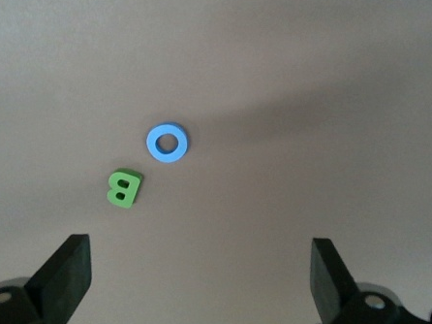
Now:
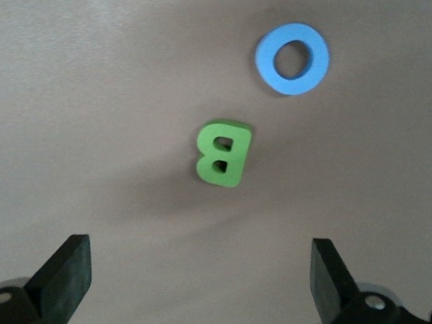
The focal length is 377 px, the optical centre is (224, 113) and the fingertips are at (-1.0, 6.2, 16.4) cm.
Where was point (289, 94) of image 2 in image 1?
[163, 161]
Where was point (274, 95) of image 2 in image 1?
[157, 159]
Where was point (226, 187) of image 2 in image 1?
[123, 207]
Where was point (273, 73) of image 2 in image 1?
[155, 149]
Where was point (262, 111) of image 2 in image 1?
[149, 167]
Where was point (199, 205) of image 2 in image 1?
[107, 216]
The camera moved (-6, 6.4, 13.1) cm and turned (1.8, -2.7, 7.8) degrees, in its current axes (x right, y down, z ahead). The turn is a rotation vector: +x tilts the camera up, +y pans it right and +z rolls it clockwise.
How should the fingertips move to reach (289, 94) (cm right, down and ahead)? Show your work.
Match in image 1: (163, 161)
Lens distortion: small
Without the rotation = (163, 161) rotated by (-1.8, 2.7, -7.8) degrees = (189, 179)
Parallax in x = 189 - 289 = -100 px
Pixels from centre = 189 - 224 = -35 px
Depth = (focal length × move right - pixels from centre × move ahead) / parallax = (377 × (-6) - (-35) × 13.1) / (-100) = (-2262 - (-458.5)) / (-100) = -1803.5 / (-100) = 18.0 cm
Right of the camera = (x - centre x) × depth / focal length = (289 - 224) × 18.0 / 377 = 3.1 cm
Down from the camera = (y - centre y) × depth / focal length = (94 - 113) × 18.0 / 377 = -0.9 cm
Offset = (right, down, depth) - fingertips = (3.1, -0.9, 18.0) - (-1.0, 6.2, 16.4) = (4.1, -7.1, 1.6) cm
Is that point where the fingertips would close? no
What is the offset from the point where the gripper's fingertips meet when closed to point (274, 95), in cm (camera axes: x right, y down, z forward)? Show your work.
Match in image 1: (157, 159)
Lens distortion: small
Without the rotation = (157, 159) rotated by (-1.8, 2.7, -7.8) degrees = (182, 178)
Parallax in x = 182 - 274 = -92 px
Pixels from centre = 182 - 224 = -42 px
Depth = (focal length × move right - pixels from centre × move ahead) / parallax = (377 × (-6) - (-42) × 13.1) / (-92) = (-2262 - (-550.2)) / (-92) = -1711.8 / (-92) = 18.6 cm
Right of the camera = (x - centre x) × depth / focal length = (274 - 224) × 18.6 / 377 = 2.5 cm
Down from the camera = (y - centre y) × depth / focal length = (95 - 113) × 18.6 / 377 = -0.9 cm
Offset = (right, down, depth) - fingertips = (2.5, -0.9, 18.6) - (-1.0, 6.2, 16.4) = (3.5, -7.1, 2.2) cm
Is that point where the fingertips would close? no
